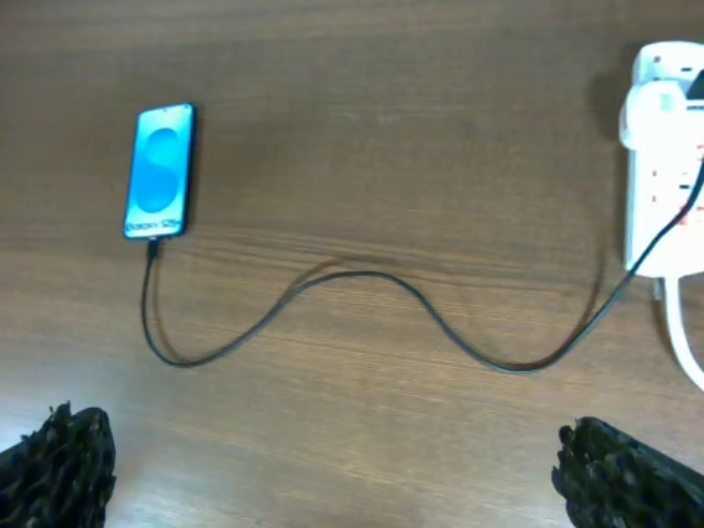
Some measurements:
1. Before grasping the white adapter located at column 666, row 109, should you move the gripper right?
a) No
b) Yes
b
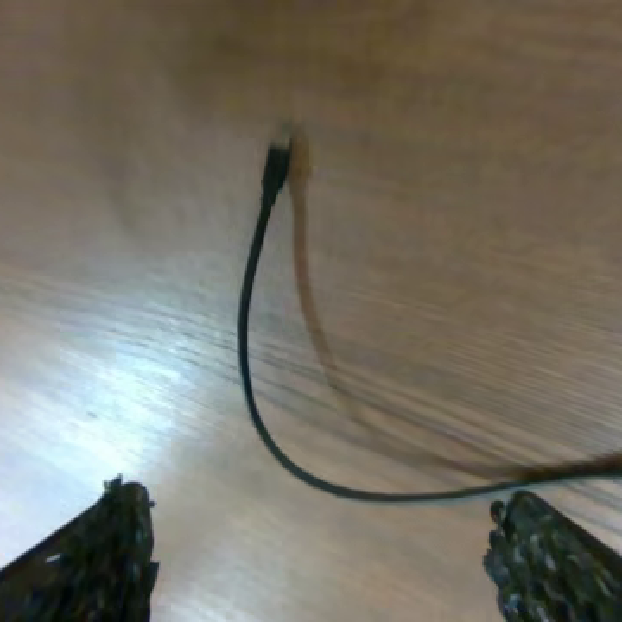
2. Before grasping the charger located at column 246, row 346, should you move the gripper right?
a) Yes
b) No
b
